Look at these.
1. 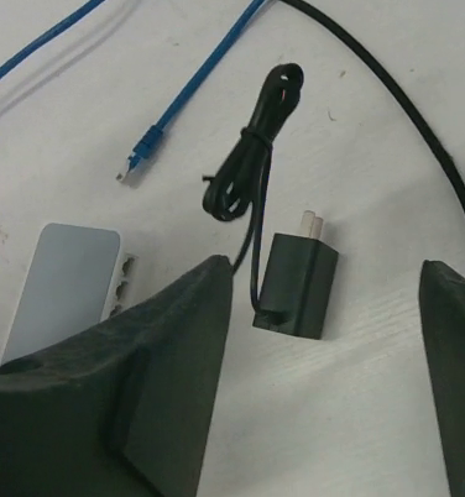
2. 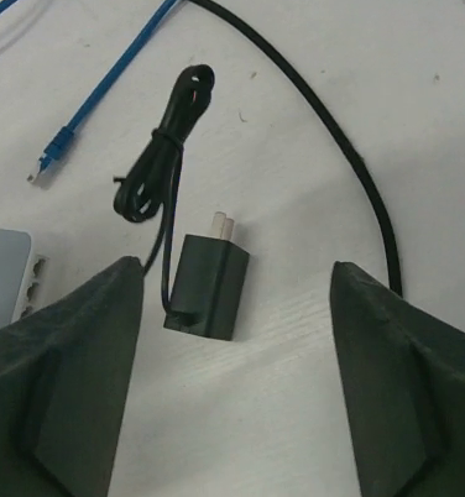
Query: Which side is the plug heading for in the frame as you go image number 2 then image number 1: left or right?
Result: right
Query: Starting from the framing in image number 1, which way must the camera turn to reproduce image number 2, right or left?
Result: right
